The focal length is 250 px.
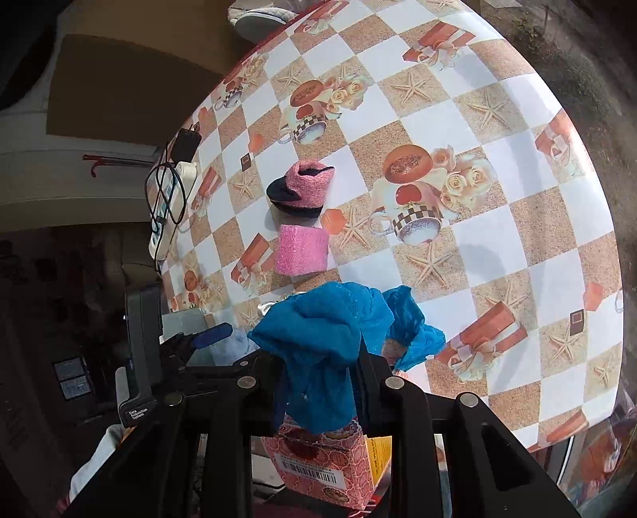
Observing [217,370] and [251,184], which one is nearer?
[217,370]

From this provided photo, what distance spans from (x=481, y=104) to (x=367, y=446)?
1.067 feet

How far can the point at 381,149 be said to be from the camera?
0.791ft

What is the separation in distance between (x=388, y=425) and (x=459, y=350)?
7.78 inches

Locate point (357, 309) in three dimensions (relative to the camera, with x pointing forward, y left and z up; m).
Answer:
(0.123, -0.020, -0.026)

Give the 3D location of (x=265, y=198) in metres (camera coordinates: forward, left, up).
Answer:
(0.326, 0.072, 0.083)

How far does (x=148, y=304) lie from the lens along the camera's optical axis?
0.146m

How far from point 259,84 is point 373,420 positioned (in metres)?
0.442

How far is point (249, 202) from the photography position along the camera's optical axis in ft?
1.118

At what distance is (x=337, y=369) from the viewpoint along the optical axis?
10.0 centimetres

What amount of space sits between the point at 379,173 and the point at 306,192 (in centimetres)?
8.0

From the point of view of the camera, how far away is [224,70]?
608 mm

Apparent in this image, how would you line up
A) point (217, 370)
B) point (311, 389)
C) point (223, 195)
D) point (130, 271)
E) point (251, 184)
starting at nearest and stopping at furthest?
1. point (311, 389)
2. point (217, 370)
3. point (251, 184)
4. point (223, 195)
5. point (130, 271)

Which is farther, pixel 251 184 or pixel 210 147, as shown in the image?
pixel 210 147

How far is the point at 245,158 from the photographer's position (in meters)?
0.340

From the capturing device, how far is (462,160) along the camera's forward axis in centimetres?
19.9

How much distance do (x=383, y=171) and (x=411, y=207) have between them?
0.159 ft

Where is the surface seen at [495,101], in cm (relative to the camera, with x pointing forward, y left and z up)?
(16.8, -18.3, 16.8)

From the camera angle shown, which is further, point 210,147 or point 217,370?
point 210,147

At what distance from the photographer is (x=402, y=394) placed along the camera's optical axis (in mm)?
68

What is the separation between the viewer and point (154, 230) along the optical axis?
449 mm

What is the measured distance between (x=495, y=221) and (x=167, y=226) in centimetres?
54.0

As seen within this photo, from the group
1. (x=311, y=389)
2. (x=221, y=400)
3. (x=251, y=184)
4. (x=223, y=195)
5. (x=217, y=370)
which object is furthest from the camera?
(x=223, y=195)
